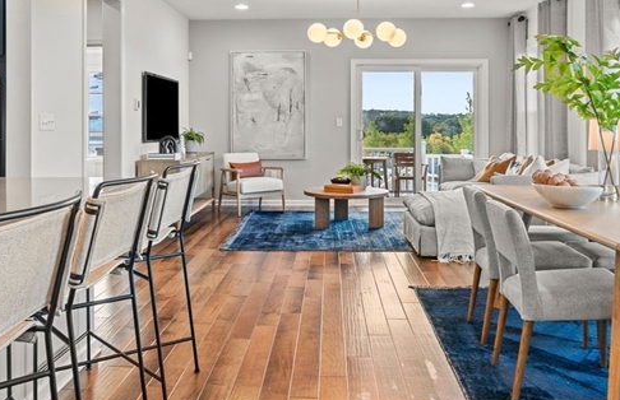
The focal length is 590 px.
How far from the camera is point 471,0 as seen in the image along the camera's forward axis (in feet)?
22.9

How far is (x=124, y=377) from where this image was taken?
2805mm

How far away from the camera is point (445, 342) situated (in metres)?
3.20

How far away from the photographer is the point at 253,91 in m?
8.44

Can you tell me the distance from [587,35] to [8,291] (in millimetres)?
5947

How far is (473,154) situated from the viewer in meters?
8.48

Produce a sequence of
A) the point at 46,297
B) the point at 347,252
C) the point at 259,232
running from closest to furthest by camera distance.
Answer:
the point at 46,297
the point at 347,252
the point at 259,232

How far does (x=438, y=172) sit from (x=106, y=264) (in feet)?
22.1

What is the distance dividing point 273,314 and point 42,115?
7.08ft

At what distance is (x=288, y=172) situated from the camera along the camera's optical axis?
863 centimetres

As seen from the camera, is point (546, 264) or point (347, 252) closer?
point (546, 264)

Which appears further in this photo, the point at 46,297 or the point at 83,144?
the point at 83,144

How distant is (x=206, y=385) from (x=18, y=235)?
1.76 metres

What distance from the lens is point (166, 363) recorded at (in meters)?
2.93

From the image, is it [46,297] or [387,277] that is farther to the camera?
[387,277]

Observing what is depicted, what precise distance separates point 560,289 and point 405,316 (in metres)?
1.33

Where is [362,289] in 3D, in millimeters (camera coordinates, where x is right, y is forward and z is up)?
(372, 4209, -608)

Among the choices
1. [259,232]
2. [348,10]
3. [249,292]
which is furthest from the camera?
[348,10]

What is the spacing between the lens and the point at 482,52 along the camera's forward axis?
27.1 feet

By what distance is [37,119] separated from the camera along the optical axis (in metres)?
4.09

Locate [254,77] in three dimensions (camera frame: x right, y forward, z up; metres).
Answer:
(-0.80, 8.41, 1.81)

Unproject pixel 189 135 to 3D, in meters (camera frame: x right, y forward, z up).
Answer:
(-1.53, 7.45, 0.84)

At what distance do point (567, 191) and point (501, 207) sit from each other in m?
0.55
